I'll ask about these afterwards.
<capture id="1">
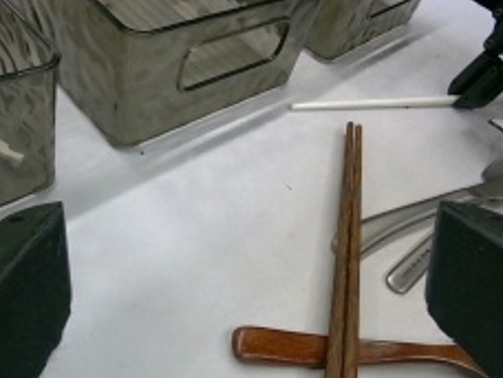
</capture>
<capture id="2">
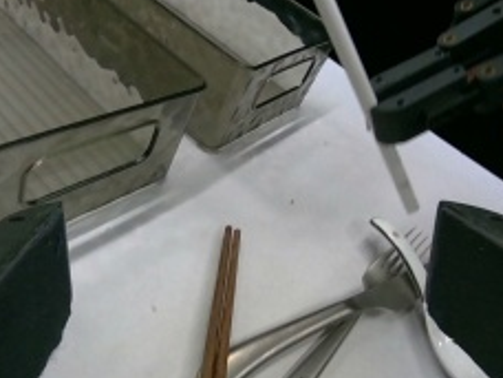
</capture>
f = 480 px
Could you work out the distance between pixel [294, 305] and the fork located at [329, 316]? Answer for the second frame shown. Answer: 2 centimetres
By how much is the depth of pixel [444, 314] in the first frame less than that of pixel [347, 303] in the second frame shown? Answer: 20 centimetres
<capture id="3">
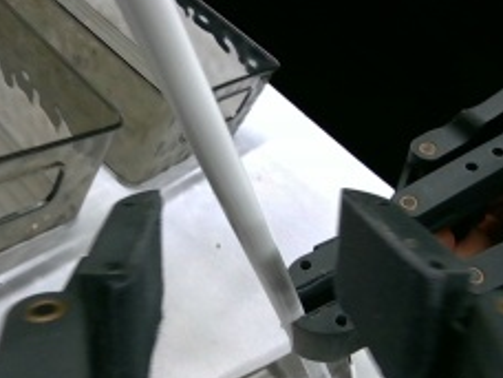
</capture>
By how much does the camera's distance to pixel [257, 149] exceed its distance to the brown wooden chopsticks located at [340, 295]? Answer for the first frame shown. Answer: 7 centimetres
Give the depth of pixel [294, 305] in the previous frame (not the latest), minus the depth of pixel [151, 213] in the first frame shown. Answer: 5 centimetres
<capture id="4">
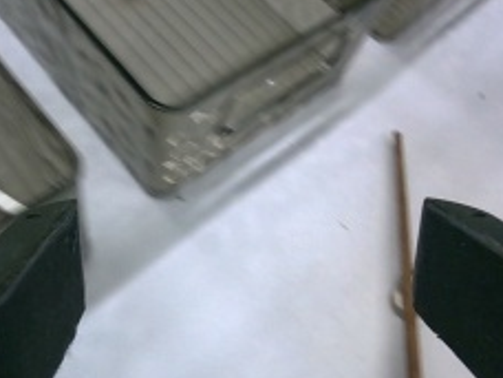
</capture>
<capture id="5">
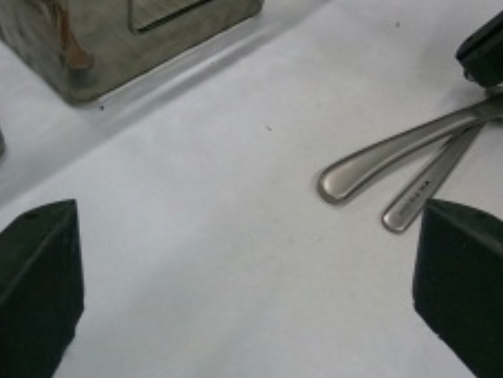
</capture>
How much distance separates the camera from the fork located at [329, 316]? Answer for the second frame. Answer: 29 centimetres
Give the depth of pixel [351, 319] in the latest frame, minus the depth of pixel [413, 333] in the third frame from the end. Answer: 13 centimetres
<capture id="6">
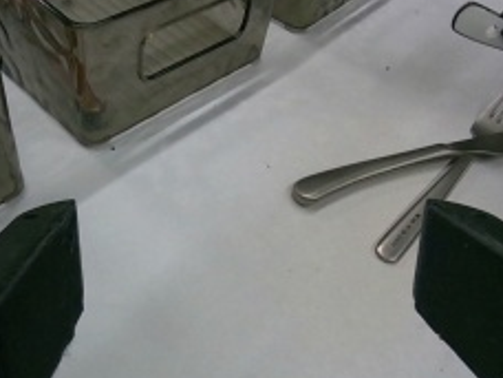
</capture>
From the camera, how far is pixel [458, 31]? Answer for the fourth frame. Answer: 35 centimetres
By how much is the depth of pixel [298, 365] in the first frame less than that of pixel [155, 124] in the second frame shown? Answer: 5 centimetres
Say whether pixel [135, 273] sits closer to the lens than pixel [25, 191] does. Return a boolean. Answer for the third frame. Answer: True
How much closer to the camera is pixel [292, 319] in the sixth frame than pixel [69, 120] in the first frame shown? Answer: 5 centimetres
